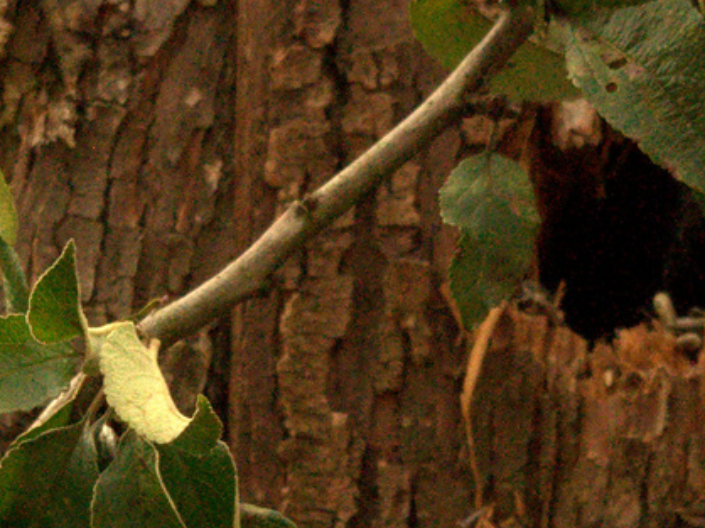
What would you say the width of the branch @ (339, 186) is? About 0.8cm
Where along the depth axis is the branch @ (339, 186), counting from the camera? About 79.5cm
